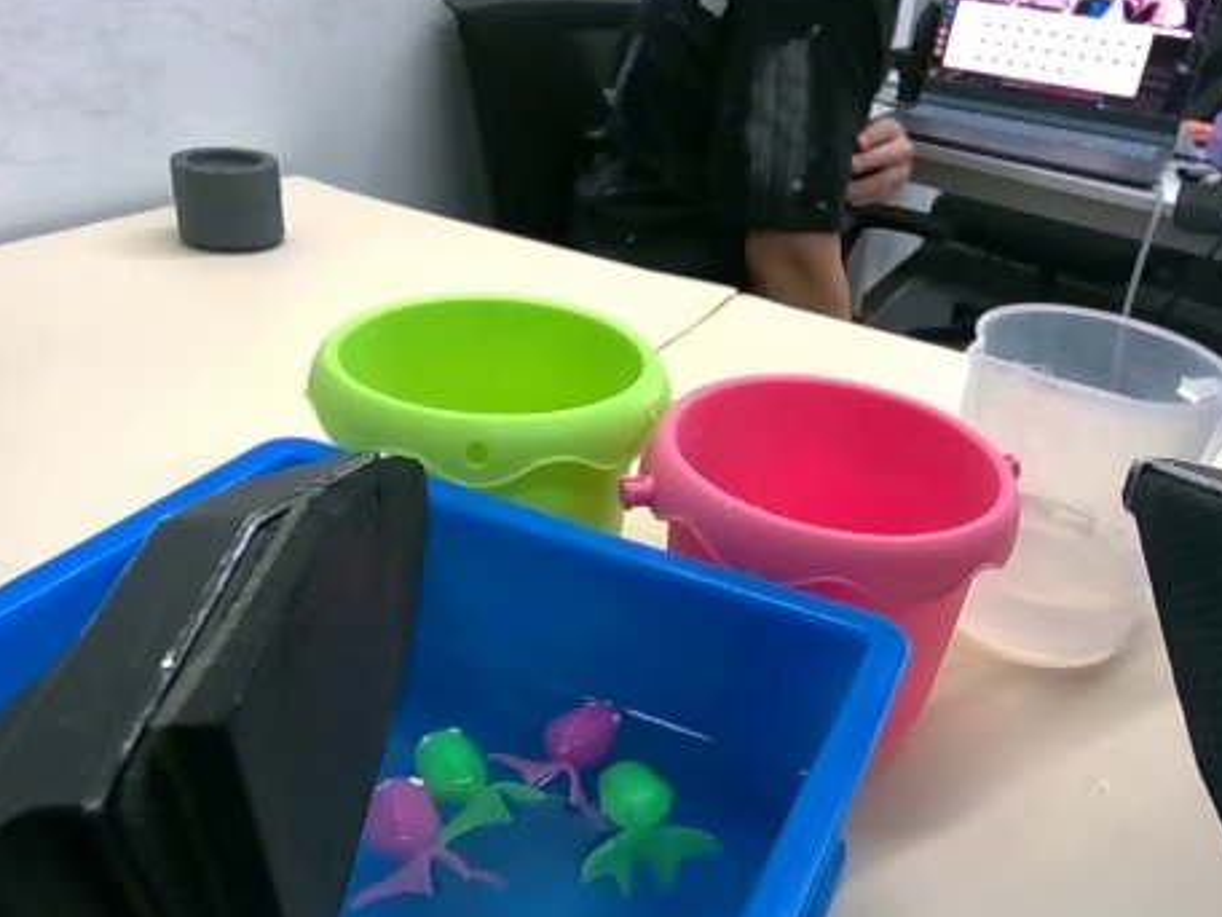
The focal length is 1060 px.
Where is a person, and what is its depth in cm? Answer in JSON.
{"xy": [749, 84], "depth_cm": 93.9}
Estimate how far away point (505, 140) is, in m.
1.007
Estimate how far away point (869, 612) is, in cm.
28.2
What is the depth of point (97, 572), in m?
0.266
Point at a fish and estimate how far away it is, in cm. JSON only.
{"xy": [582, 736], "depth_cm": 30.4}
